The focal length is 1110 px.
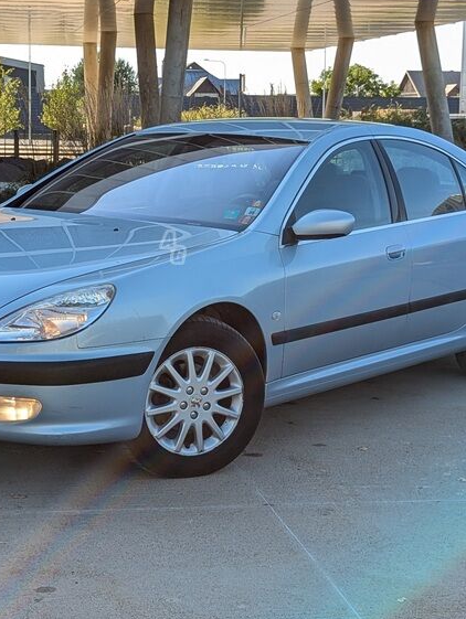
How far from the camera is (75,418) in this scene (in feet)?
14.0

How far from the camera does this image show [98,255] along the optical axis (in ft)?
15.0

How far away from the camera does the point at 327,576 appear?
3.85m

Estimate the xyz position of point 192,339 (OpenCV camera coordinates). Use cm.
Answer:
(-17, 12, 455)

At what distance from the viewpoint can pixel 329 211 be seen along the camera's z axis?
5.07m

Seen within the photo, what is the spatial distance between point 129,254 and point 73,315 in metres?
0.46

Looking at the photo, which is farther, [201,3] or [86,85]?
[201,3]

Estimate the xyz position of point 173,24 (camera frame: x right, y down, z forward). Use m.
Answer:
(-0.94, -4.56, 17.46)

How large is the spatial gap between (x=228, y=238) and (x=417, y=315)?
1.41 metres

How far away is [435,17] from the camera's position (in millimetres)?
22499

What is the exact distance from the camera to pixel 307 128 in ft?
19.1

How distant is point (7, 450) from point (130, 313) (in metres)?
1.09

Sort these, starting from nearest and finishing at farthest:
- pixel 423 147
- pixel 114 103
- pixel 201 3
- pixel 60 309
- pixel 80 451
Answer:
pixel 60 309 < pixel 80 451 < pixel 423 147 < pixel 114 103 < pixel 201 3

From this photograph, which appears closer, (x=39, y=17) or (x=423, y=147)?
(x=423, y=147)

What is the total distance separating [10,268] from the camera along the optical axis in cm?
445

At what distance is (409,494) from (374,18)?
63.5 ft

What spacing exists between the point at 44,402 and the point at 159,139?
2345 millimetres

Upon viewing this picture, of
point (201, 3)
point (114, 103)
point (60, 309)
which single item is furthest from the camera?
point (201, 3)

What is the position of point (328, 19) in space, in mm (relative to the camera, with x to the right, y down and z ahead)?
(2009, -6103, 23098)

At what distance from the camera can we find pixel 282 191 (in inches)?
205

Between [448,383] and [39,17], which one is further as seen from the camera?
[39,17]

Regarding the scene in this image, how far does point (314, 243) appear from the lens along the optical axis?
5.17 metres

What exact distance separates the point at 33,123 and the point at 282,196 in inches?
565
